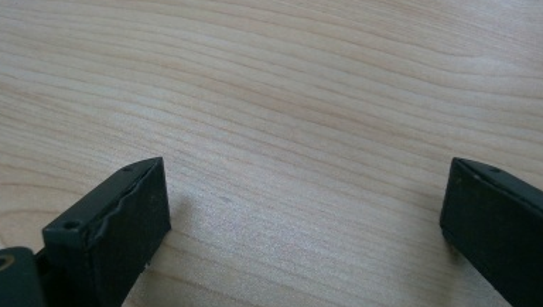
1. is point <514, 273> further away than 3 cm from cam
yes
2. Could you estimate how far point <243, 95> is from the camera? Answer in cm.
It's about 12 cm away.
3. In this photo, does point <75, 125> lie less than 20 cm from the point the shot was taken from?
yes
